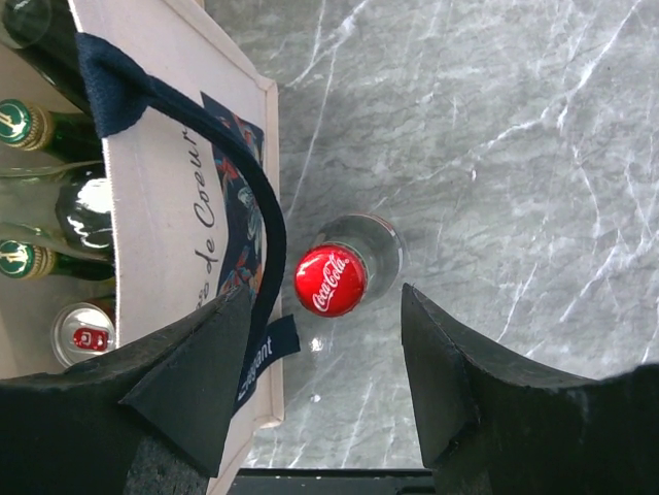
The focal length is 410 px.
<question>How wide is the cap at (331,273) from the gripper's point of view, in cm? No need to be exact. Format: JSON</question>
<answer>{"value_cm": 3}</answer>
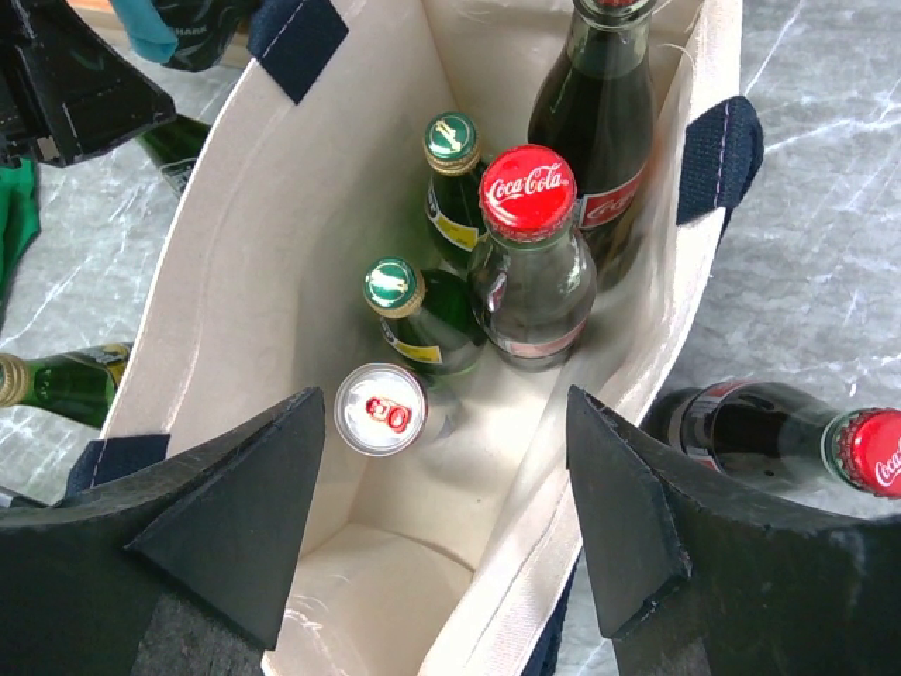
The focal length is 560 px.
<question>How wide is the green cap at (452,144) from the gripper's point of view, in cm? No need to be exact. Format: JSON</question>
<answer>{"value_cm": 3}</answer>
